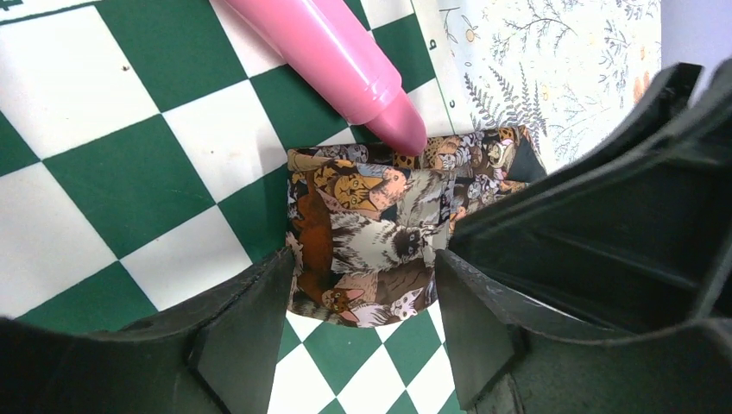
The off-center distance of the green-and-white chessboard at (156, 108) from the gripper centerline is 2.8 inches left.
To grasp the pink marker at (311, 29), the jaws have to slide left.
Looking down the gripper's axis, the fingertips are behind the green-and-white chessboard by 1.1 inches.
